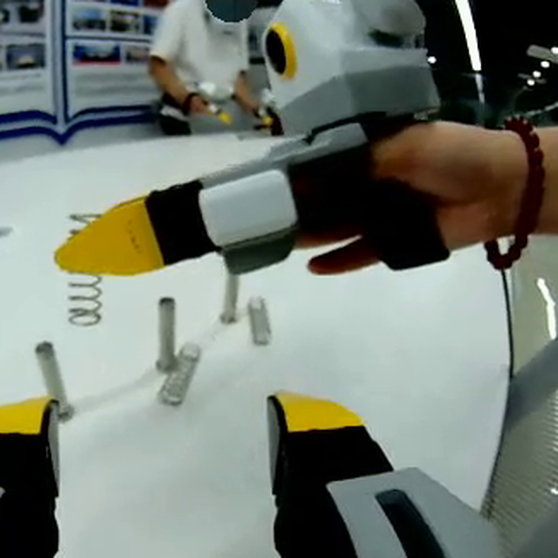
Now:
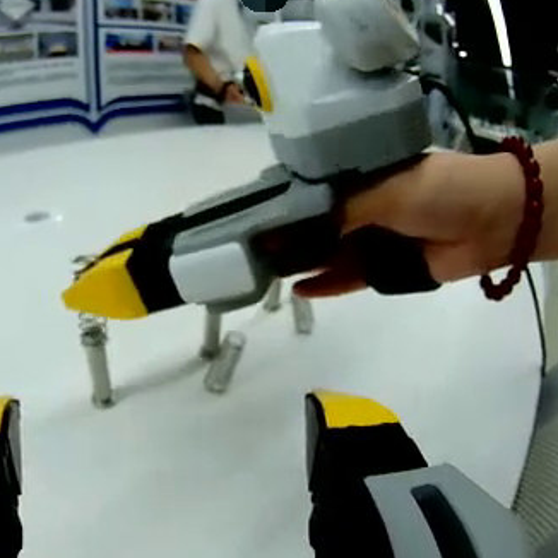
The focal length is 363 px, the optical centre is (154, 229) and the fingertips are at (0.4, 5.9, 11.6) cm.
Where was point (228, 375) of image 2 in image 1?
[184, 387]
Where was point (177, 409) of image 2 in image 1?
[134, 421]
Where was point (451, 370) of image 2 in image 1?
[417, 373]
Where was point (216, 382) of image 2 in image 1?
[172, 394]
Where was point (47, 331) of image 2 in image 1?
[10, 345]
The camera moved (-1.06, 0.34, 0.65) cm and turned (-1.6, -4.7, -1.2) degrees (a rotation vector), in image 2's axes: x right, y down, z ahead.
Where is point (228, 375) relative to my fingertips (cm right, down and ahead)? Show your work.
Match in image 1: (184, 387)
Lens distortion: too large to triangulate
Estimated depth ≈ 22.5 cm
Right of the camera ≈ 4.9 cm
Down from the camera ≈ 9.8 cm
From the fingertips = (right, down, depth) - fingertips = (4.9, 9.8, 22.5) - (0.4, 5.9, 11.6) = (4.5, 3.9, 10.9) cm
If I closed now, would that point be between the fingertips? no
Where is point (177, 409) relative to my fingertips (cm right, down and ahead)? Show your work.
Match in image 1: (134, 421)
Lens distortion: too large to triangulate
Estimated depth ≈ 20.5 cm
Right of the camera ≈ 1.4 cm
Down from the camera ≈ 11.2 cm
From the fingertips = (right, down, depth) - fingertips = (1.4, 11.2, 20.5) - (0.4, 5.9, 11.6) = (1.0, 5.3, 8.9) cm
If I closed now, would that point be between the fingertips? no
